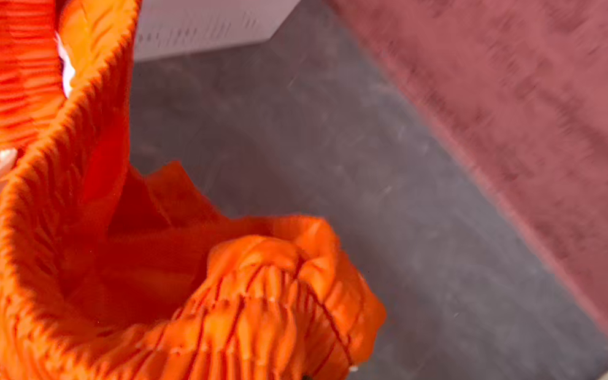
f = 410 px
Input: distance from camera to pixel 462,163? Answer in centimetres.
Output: about 54.6 centimeters
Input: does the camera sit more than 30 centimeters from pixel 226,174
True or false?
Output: true
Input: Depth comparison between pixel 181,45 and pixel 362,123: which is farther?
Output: pixel 362,123
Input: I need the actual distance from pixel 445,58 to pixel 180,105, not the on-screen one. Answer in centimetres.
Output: about 34.6 centimeters
